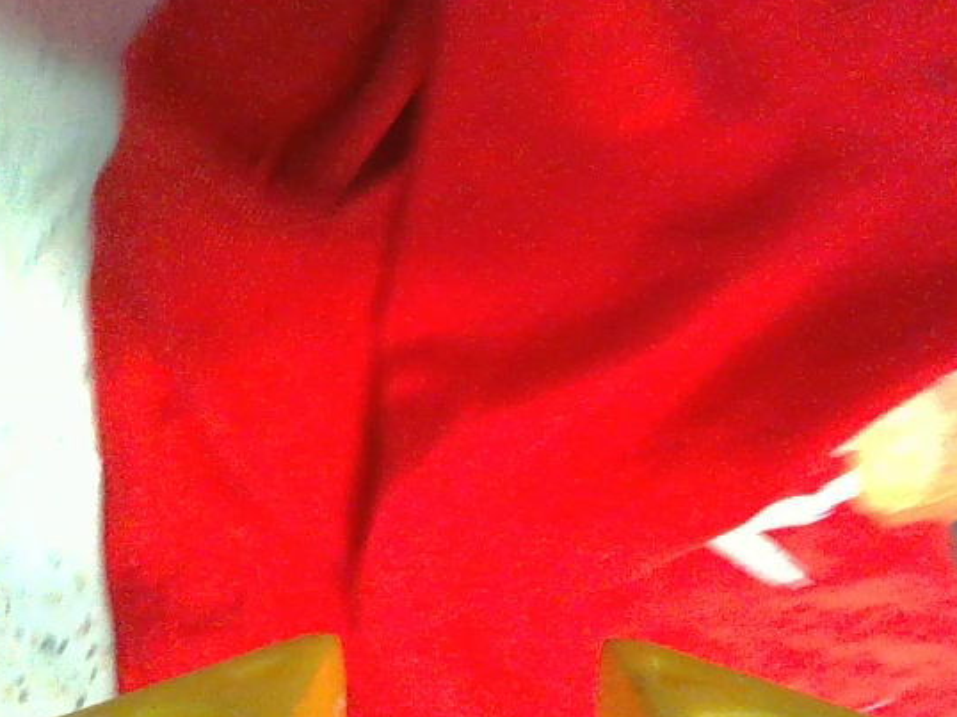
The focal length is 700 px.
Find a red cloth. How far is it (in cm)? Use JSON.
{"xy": [490, 296], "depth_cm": 15.3}
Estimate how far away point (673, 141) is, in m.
0.15
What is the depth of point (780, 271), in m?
0.17
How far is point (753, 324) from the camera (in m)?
0.18
